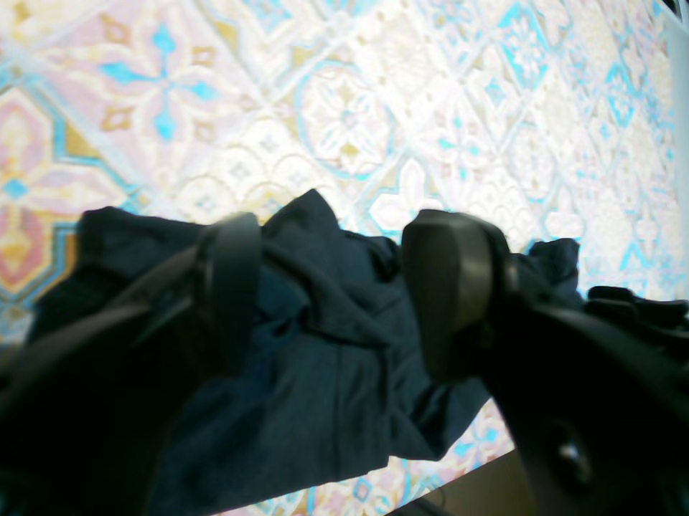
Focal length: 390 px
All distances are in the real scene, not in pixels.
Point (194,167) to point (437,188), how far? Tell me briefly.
Estimated: 0.196 m.
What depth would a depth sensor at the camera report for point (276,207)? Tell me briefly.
Approximately 0.245 m.
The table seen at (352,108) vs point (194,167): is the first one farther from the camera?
yes
